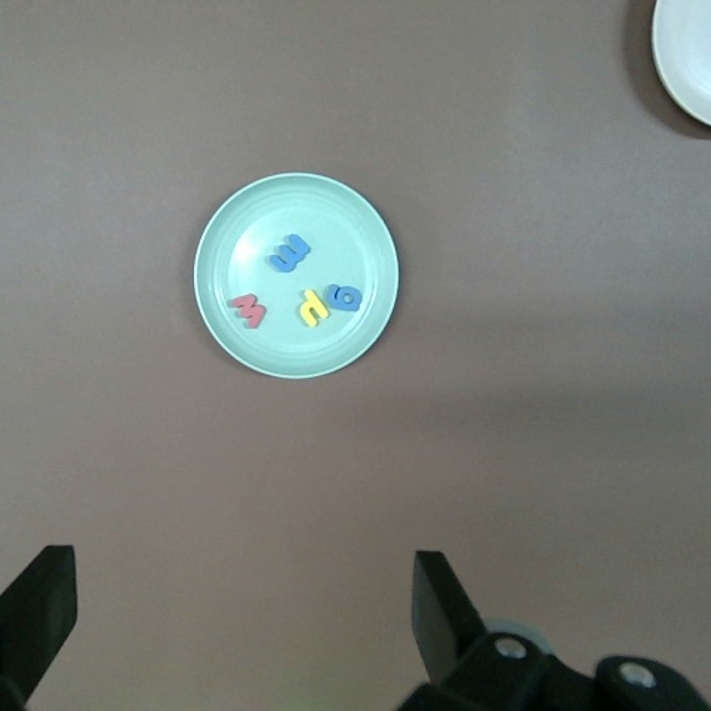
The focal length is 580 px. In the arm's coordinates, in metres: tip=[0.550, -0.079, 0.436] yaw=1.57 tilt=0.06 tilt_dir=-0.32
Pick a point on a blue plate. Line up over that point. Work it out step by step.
Blue plate: pixel (295, 259)
Spot straight below the gripper: (279, 364)
Offset right in the picture ~ 0.019 m
Offset up in the picture ~ 0.104 m
Picture right, in the arm's axes = (cos(yaw), sin(yaw)) = (cos(1.57), sin(1.57)) = (0.001, 1.000)
Picture up, in the arm's axes = (-sin(yaw), cos(yaw)) = (-1.000, 0.001)
Move = offset right * picture right + offset up * picture up = 0.019 * (0.001, 1.000) + 0.104 * (-1.000, 0.001) = (-0.104, 0.019) m
Goal = tip + move = (0.550, -0.079) + (-0.104, 0.019) = (0.446, -0.060) m
Length of the move = sqrt((-0.104)**2 + 0.019**2) = 0.106 m
Lined up before moving (within 0.02 m)? 0.106 >= 0.02, so no
